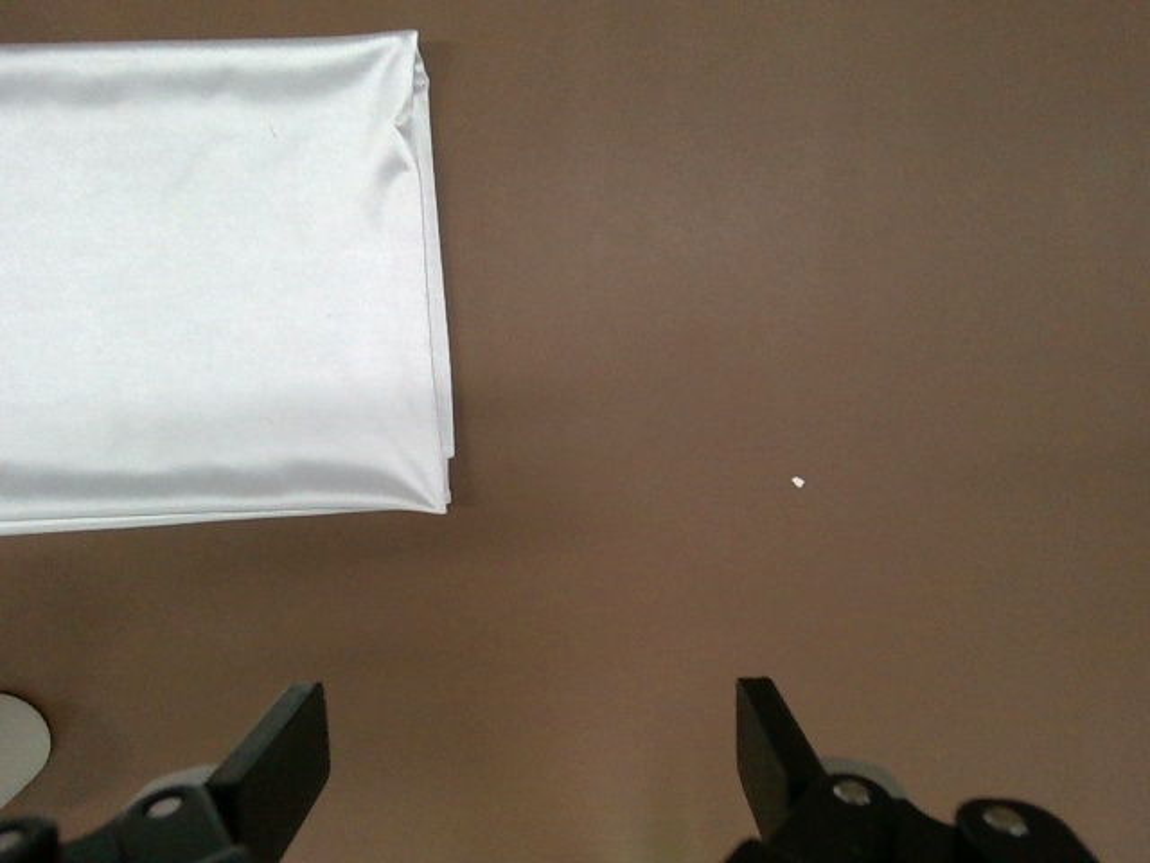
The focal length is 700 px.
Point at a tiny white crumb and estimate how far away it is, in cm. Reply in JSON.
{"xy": [796, 482], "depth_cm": 56.6}
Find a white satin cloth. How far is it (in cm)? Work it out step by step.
Pixel: (216, 270)
Opposite edges: (211, 43), (228, 517)
Apparent size = sqrt((228 - 211)^2 + (517 - 43)^2) = 474 px
Real size ≈ 34.6 cm
Depth = focal length * real size / apparent size = 700 * 34.6 / 474 = 51.1 cm
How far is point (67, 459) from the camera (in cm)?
53.3
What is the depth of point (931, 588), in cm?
58.7
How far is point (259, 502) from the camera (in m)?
0.54
